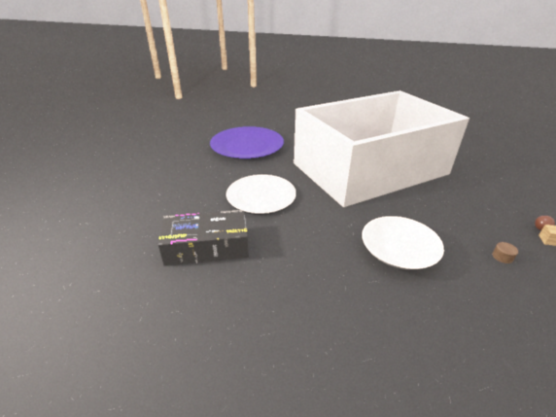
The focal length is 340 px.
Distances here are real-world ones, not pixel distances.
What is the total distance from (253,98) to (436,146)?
902mm

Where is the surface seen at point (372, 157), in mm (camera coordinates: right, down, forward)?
(227, -120, 809)

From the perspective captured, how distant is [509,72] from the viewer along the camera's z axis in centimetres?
194.4

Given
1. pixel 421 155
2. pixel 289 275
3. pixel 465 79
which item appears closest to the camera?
pixel 289 275

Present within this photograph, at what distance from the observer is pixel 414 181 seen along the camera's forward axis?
3.069 ft

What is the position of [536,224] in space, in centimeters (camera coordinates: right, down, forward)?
(59.8, 3.6, 77.9)

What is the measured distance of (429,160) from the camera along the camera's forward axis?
916 mm

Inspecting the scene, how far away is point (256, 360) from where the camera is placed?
1.716 ft

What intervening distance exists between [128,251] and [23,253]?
21.9 cm

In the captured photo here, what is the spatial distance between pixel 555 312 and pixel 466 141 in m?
0.74

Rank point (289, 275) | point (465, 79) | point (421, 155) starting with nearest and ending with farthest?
point (289, 275), point (421, 155), point (465, 79)

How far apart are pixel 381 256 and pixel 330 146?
0.978 ft

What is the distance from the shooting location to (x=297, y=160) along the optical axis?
3.340 ft

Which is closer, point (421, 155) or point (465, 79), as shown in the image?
point (421, 155)

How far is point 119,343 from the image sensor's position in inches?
21.47

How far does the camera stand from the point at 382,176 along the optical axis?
86.2 centimetres

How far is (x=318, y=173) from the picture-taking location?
92.7cm

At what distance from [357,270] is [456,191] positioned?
43.8cm

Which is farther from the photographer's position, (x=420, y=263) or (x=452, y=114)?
(x=452, y=114)

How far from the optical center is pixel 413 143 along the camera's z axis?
2.783 feet

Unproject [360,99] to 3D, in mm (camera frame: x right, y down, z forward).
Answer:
(246, -325, 1014)

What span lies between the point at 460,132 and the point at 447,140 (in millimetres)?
44
